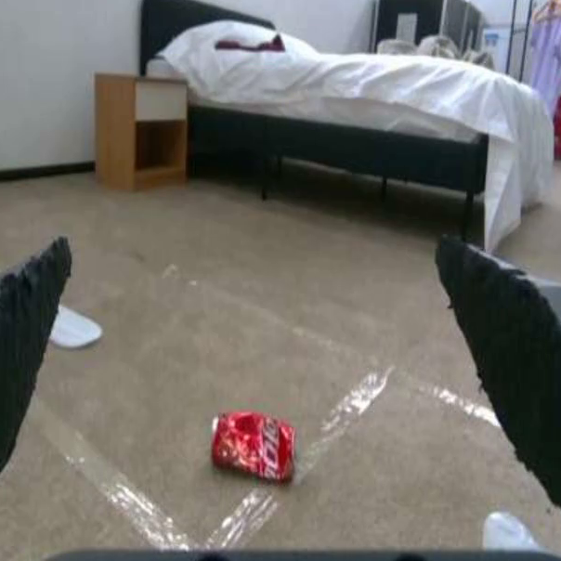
Query: Along the viewing direction, how far away is the crushed red soda can located at <252, 444>? Reply in plain English.
Result: Depth: 71.1 centimeters.
Query: how long is the crushed red soda can located at <252, 444> actually, not in the image
Reply in plain English.
Result: It's 13.0 centimeters long.
